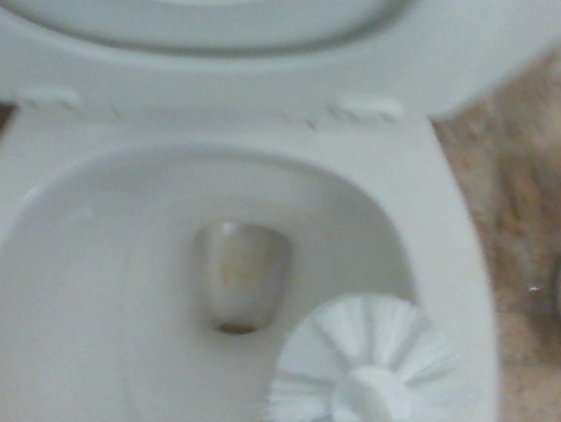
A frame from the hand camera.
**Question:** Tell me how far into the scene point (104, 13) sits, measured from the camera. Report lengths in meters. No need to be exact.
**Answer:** 0.52 meters.

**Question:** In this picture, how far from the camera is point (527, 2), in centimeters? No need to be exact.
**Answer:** 48 centimeters.

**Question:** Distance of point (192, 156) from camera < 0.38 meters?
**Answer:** No.

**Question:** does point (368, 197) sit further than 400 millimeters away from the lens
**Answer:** Yes.

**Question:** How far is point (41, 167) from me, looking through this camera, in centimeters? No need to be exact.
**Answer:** 62 centimeters.

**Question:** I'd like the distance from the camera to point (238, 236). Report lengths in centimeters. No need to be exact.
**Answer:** 90 centimeters.

